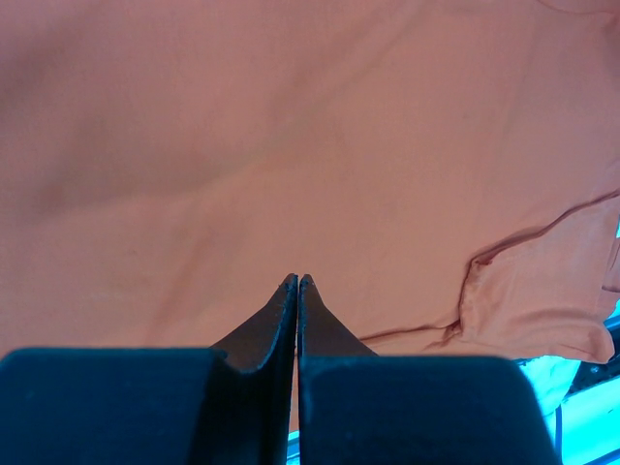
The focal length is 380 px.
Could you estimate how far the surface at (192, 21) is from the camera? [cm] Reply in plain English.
Estimated at 16.9 cm.
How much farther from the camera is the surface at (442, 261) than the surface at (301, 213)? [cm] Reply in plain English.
The surface at (442, 261) is farther by 6.3 cm.
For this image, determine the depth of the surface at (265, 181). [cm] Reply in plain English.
It's about 21.6 cm away.
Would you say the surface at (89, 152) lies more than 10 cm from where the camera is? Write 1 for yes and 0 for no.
1
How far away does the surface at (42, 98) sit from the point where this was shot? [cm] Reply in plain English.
The surface at (42, 98) sits about 16.3 cm away.
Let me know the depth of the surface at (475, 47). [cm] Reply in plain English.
It's about 22.2 cm away.
